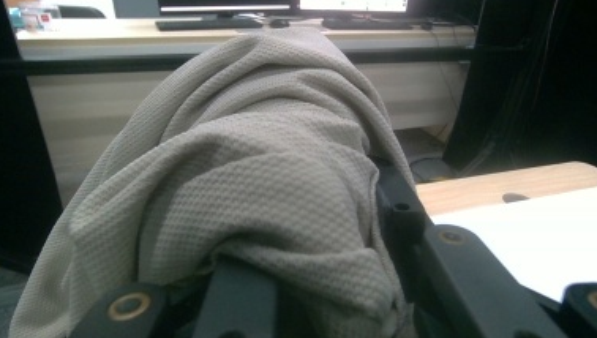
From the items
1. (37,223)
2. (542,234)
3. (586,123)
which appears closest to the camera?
(542,234)

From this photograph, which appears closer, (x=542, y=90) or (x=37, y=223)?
(x=37, y=223)

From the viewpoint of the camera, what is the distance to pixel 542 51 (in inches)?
50.98

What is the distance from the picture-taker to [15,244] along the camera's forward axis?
1.090 meters

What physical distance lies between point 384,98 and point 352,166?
1675 mm

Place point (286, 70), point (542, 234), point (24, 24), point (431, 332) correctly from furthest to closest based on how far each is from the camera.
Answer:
point (24, 24), point (542, 234), point (286, 70), point (431, 332)

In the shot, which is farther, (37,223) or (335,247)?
(37,223)

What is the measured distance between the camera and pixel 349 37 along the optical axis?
1462 mm

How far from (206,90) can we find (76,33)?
1423mm

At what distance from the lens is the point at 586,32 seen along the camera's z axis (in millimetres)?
1300

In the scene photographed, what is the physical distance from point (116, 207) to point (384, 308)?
5.7 centimetres

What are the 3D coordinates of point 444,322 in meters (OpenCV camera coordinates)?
(0.027, 0.029, 0.064)

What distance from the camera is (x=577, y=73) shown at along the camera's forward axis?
135.4 centimetres

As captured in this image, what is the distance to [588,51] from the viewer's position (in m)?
1.310

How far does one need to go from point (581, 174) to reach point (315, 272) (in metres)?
0.761

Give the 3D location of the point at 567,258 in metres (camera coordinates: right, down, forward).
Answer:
(0.320, 0.106, 0.404)

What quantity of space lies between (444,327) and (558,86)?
1727mm

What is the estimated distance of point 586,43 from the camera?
1.308 m

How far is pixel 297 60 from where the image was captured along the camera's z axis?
0.306 feet

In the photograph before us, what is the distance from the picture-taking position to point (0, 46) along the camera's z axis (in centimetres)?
82.4

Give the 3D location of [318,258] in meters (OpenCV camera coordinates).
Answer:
(0.004, 0.017, 0.064)

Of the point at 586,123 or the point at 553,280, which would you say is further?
the point at 586,123

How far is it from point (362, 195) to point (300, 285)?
2.6 cm
